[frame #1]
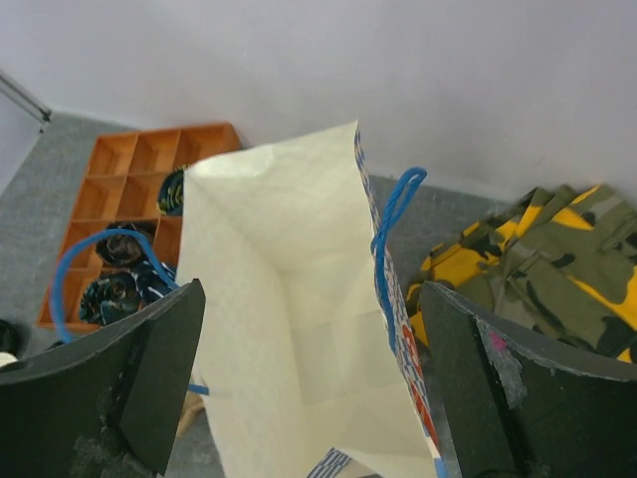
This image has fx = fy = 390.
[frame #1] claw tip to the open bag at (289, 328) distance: 38.2 centimeters.
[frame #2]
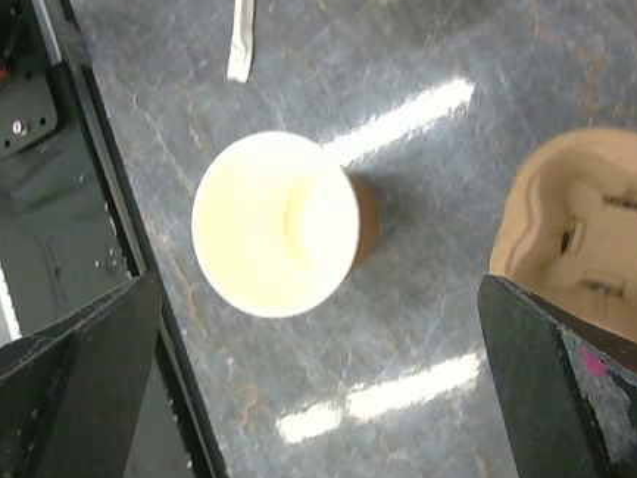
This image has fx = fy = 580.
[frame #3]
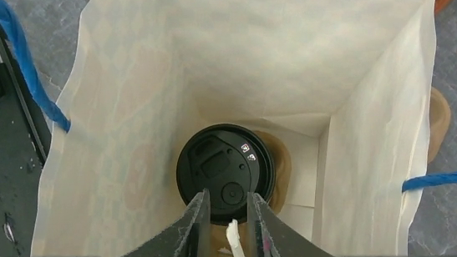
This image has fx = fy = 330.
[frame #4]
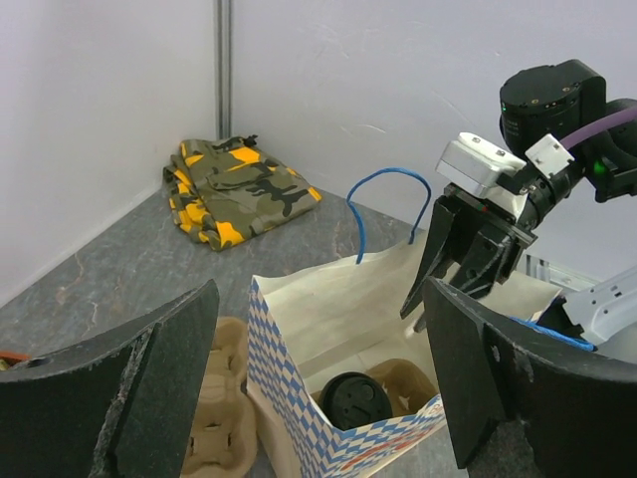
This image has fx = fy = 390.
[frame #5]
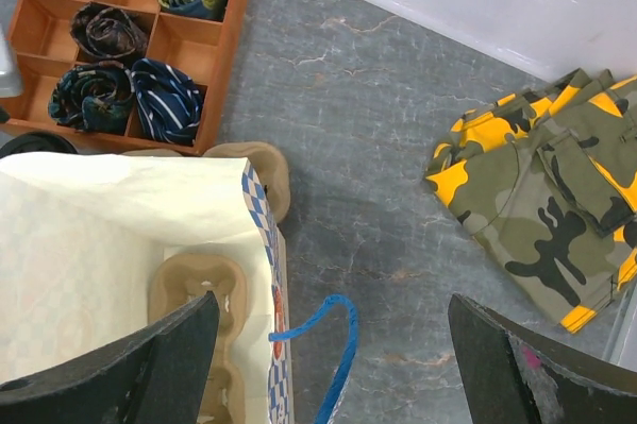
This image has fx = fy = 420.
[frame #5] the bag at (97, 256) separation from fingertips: 29.7 centimeters.
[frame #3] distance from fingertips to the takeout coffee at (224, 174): 12.8 centimeters.
